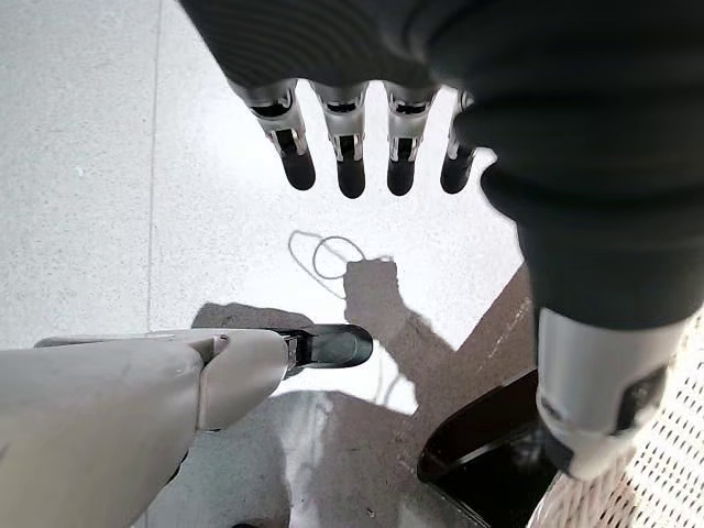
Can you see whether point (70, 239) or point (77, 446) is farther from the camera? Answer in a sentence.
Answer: Comparing point (70, 239) with point (77, 446), the object at greater depth is point (70, 239).
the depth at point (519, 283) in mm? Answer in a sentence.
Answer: Point (519, 283) sits 563mm from the camera.
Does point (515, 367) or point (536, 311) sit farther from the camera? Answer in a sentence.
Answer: Out of point (515, 367) and point (536, 311), the one further from the camera is point (515, 367).
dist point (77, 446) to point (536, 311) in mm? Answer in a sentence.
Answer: Measured point to point, point (77, 446) and point (536, 311) are 158mm apart.
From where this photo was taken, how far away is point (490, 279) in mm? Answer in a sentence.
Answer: Point (490, 279) lies at roughly 564mm from the camera.
